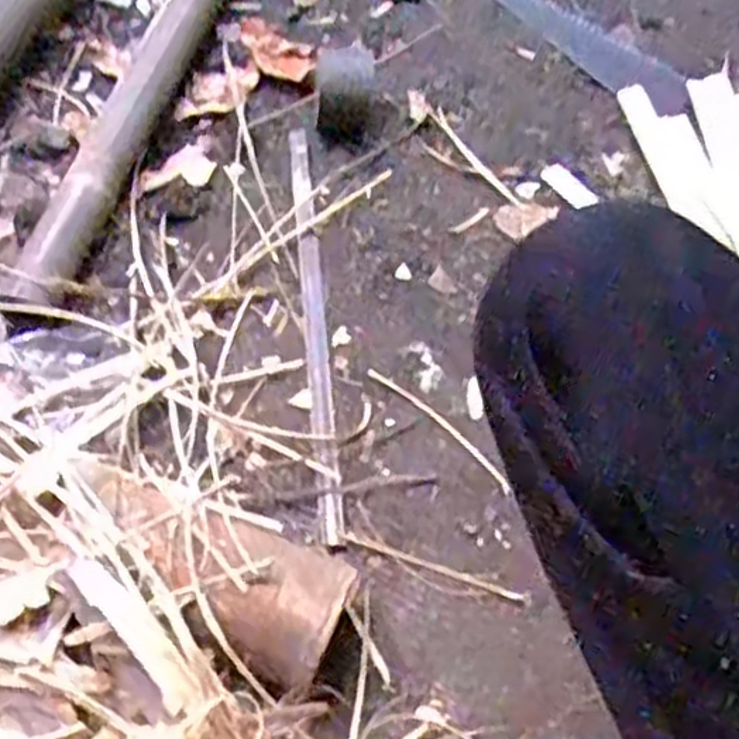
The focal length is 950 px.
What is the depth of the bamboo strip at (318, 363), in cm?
74.9
